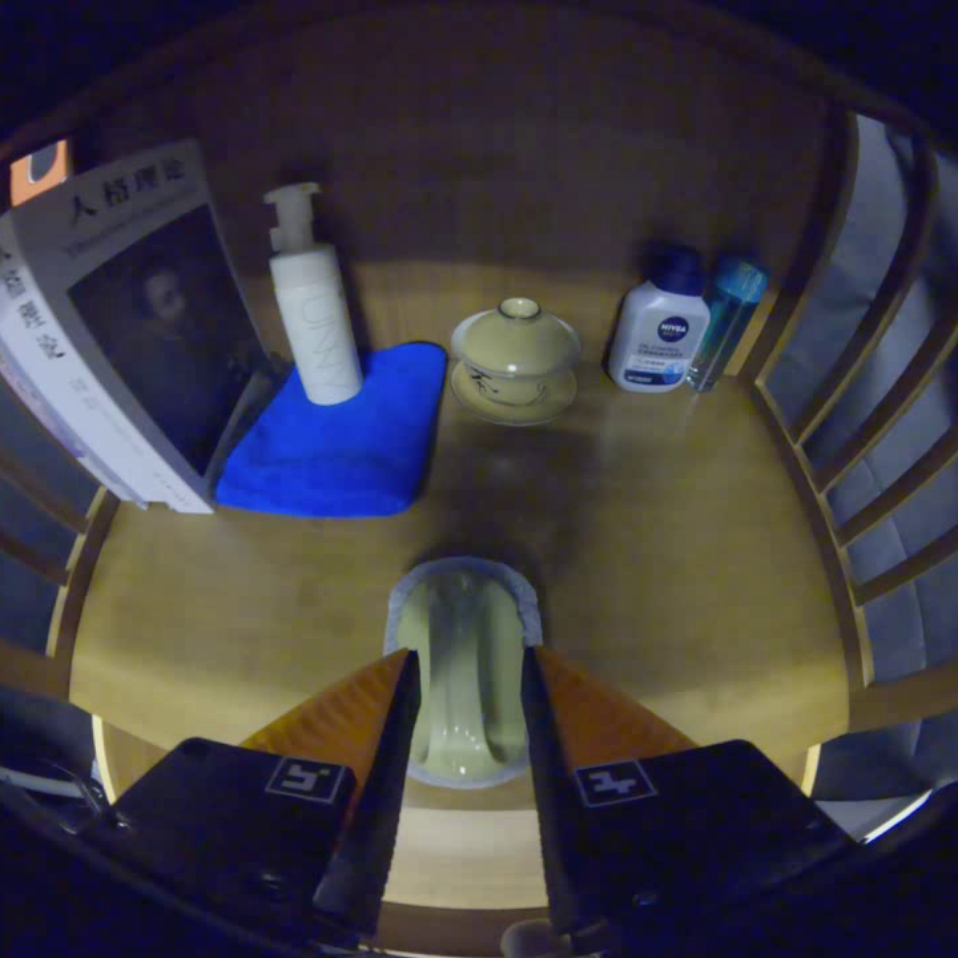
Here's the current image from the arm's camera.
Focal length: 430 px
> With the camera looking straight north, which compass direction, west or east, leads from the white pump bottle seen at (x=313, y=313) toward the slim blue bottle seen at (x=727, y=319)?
East
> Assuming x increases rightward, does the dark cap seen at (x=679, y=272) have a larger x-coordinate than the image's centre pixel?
Yes
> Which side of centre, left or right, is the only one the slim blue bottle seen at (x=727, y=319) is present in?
Right
